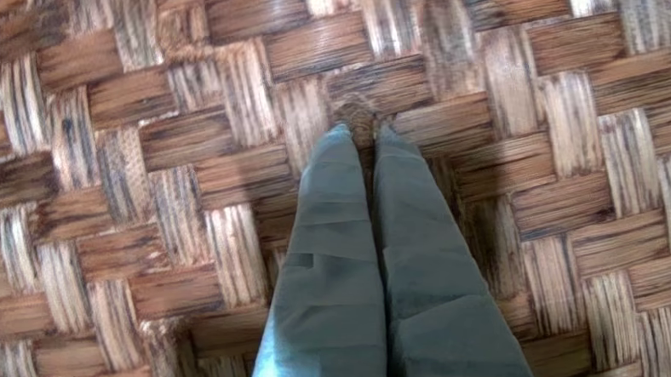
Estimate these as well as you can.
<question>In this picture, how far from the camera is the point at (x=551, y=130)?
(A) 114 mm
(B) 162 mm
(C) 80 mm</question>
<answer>B</answer>
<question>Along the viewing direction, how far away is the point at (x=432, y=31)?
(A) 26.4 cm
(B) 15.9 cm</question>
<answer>B</answer>
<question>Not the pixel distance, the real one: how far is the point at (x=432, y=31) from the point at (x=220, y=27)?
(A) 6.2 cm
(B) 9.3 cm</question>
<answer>A</answer>
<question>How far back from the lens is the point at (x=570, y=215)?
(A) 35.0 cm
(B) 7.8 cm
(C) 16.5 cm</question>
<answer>C</answer>
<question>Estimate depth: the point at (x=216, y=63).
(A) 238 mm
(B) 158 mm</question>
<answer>B</answer>
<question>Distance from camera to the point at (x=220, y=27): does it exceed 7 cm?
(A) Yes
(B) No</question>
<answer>A</answer>
